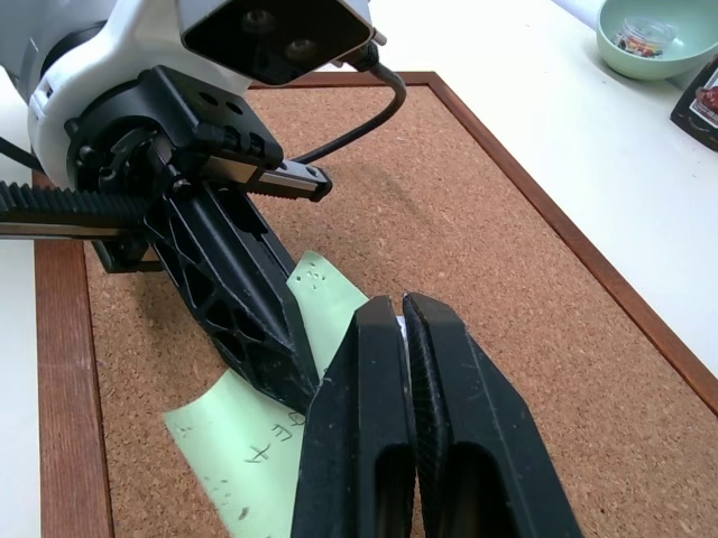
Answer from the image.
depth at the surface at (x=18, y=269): 18.4 cm
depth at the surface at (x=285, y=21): 11.2 cm
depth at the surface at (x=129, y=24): 12.0 cm
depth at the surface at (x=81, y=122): 12.9 cm
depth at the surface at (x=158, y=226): 13.0 cm
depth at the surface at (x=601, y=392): 20.8 cm
